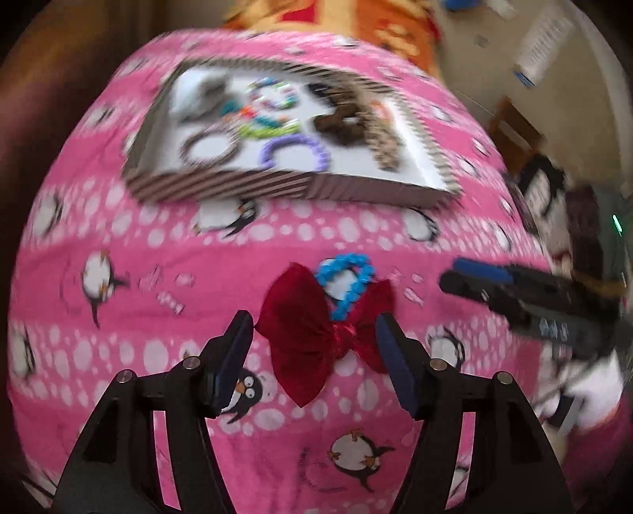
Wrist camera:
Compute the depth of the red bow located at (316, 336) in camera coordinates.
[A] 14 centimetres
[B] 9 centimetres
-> [A]
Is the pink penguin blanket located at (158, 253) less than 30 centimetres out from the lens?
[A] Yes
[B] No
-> [A]
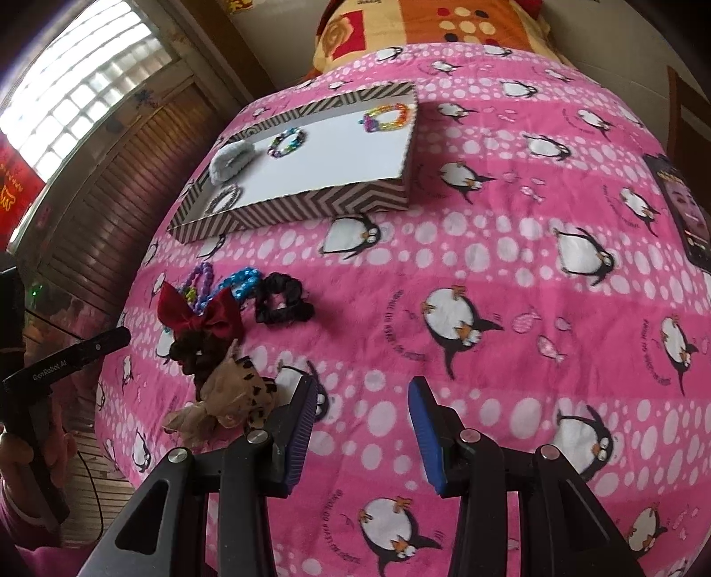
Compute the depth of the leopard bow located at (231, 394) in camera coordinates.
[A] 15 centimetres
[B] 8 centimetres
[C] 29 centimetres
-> [A]
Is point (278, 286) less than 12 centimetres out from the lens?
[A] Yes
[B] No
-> [B]
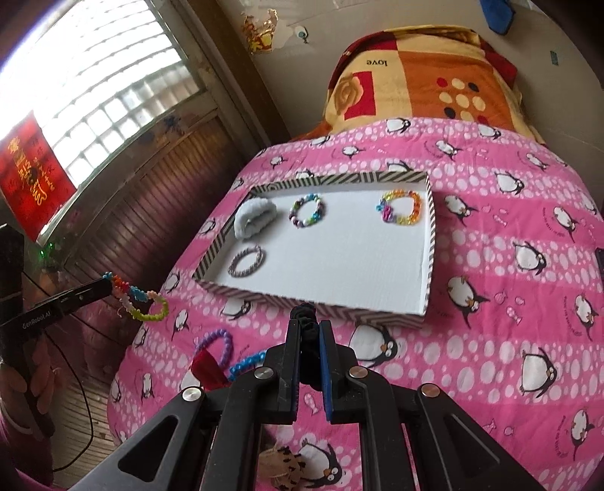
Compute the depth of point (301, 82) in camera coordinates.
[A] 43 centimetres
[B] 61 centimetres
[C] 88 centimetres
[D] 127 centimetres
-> [B]
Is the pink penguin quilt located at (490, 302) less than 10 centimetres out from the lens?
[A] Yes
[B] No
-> [B]
